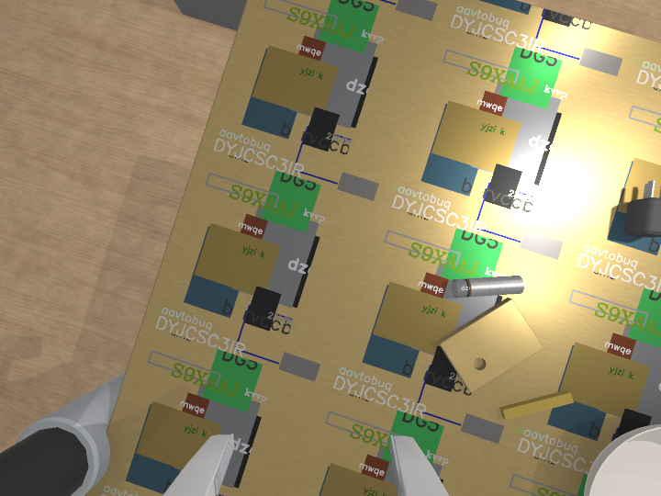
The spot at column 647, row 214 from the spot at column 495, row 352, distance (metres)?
0.19
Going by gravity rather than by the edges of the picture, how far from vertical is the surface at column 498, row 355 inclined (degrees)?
90
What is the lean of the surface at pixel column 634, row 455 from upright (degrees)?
90
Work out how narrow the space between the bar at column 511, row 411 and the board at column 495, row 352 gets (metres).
0.03
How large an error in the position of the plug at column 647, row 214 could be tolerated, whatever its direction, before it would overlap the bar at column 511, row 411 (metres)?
0.17
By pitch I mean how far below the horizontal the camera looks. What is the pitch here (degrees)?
88
